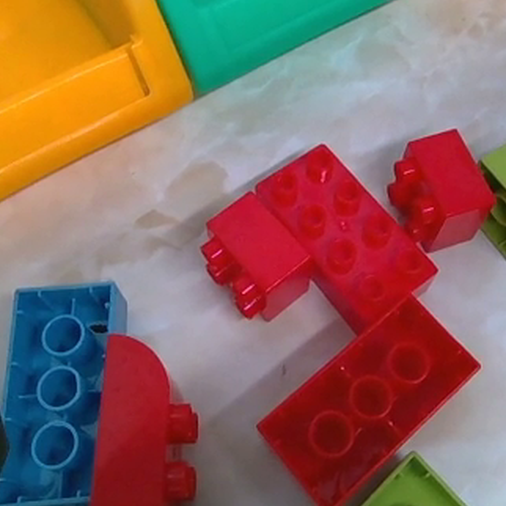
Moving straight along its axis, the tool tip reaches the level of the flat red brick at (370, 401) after 7.2cm.
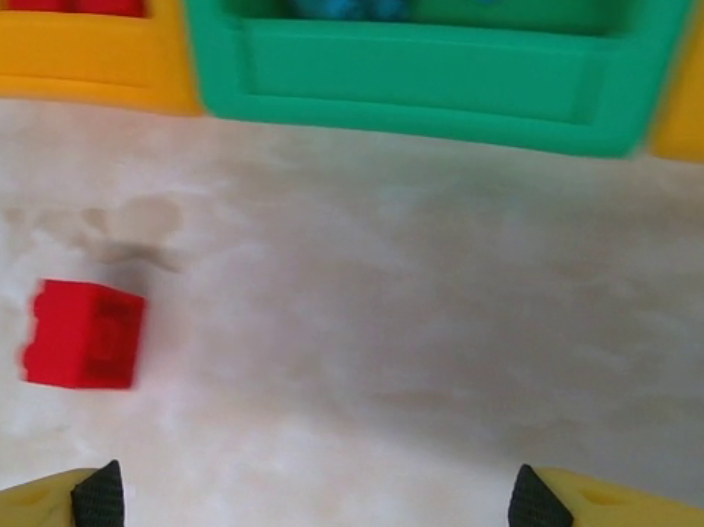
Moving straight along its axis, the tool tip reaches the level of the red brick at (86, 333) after 7.7cm.
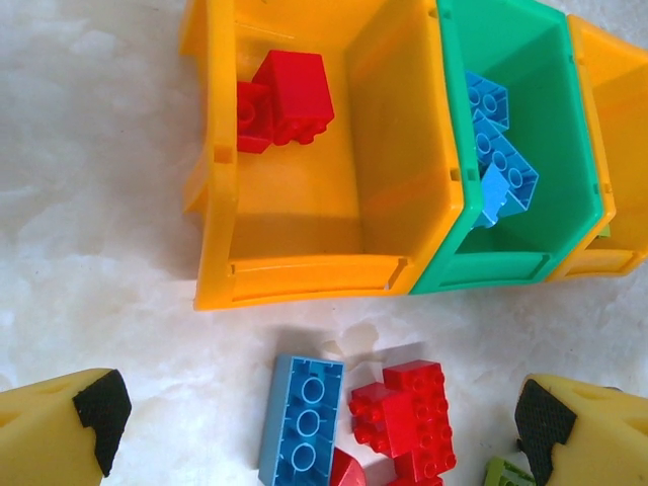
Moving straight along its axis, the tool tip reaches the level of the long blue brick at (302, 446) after 6.6cm.
